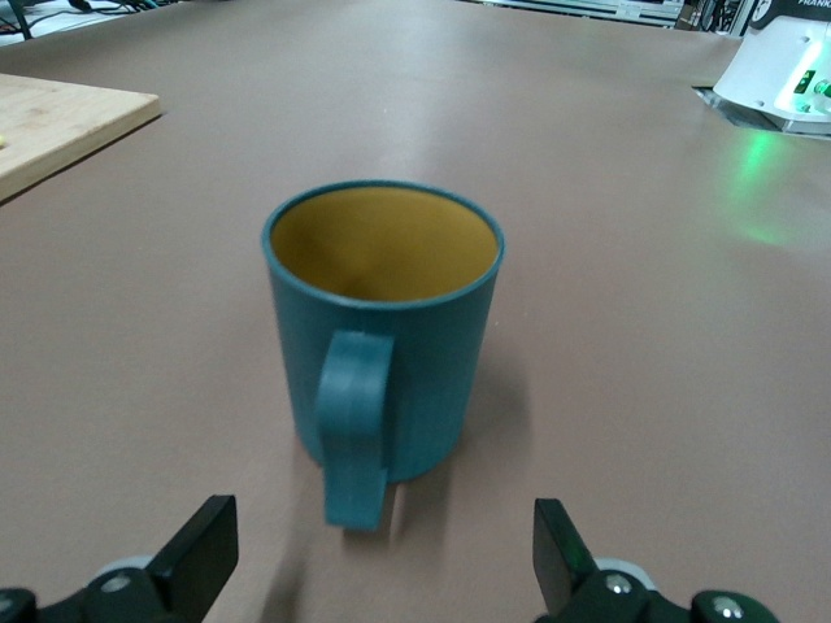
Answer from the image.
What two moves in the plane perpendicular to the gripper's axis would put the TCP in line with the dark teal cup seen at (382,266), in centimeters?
Left 0.6 centimeters / up 7.9 centimeters.
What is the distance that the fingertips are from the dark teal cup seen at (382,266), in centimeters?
9.8 centimeters.
